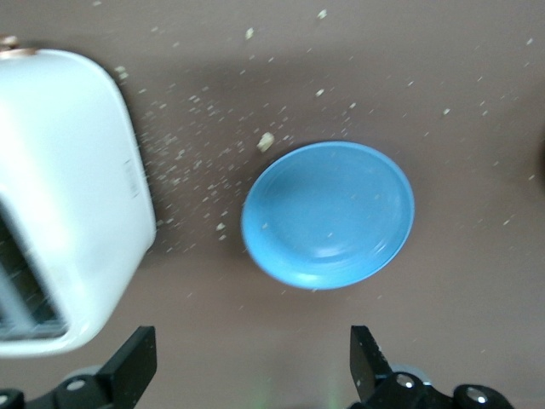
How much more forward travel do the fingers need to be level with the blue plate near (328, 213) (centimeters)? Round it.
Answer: 24 cm
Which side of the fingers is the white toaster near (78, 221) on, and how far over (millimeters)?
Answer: 132 mm left
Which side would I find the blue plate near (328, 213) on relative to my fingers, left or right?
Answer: right
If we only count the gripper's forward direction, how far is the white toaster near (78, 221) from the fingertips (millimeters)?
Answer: 77 mm
